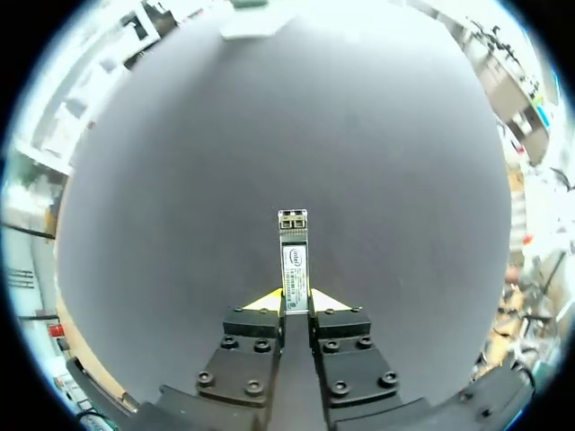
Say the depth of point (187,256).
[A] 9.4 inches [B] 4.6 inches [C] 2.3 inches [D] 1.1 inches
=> [B] 4.6 inches
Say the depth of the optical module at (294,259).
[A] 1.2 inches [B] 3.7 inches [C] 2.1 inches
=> [B] 3.7 inches
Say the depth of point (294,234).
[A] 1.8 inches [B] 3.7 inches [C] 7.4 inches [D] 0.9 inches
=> [B] 3.7 inches
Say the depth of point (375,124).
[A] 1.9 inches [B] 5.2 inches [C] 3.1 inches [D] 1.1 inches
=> [B] 5.2 inches
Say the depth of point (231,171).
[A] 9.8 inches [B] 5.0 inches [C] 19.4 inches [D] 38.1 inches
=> [B] 5.0 inches
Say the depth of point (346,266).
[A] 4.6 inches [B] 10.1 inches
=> [A] 4.6 inches
